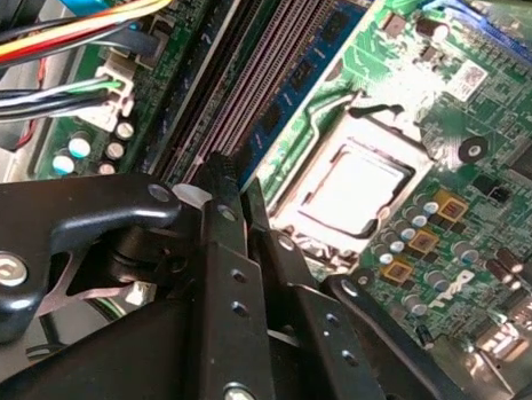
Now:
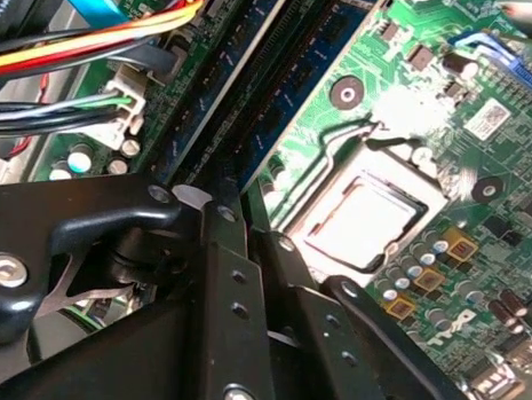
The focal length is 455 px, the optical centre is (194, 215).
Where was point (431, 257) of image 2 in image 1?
[423, 218]
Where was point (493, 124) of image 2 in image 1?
[472, 85]
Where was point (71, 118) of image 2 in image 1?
[65, 102]
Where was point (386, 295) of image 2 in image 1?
[382, 259]
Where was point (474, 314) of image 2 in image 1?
[472, 274]
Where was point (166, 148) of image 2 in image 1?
[158, 128]
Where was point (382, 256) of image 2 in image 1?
[375, 221]
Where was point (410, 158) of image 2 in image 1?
[393, 124]
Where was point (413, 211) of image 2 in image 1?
[401, 175]
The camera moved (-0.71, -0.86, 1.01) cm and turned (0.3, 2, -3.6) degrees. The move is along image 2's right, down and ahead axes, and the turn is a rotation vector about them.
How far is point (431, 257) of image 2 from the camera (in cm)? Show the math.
Match in image 1: (423, 218)
Lens distortion: small
Without the rotation = (423, 218) rotated by (-0.3, -2, 3.6) degrees = (403, 234)
Disparity in x = 403 − 431 = -28 px
Pixels from centre = 403 − 194 = 209 px
Depth = (focal length × move right − pixels from centre × move ahead) / disparity = (455 × (-0.71) − 209 × 1.01) / (-28) = (-323.05 − 211.09) / (-28) = -534.14 / (-28) = 19.1 cm
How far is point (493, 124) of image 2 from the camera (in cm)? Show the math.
Match in image 1: (472, 85)
Lens distortion: small
Without the rotation = (472, 85) rotated by (-0.3, -2, 3.6) degrees = (458, 107)
Disparity in x = 458 − 493 = -35 px
Pixels from centre = 458 − 194 = 264 px
Depth = (focal length × move right − pixels from centre × move ahead) / disparity = (455 × (-0.71) − 264 × 1.01) / (-35) = (-323.05 − 266.64) / (-35) = -589.69 / (-35) = 16.8 cm
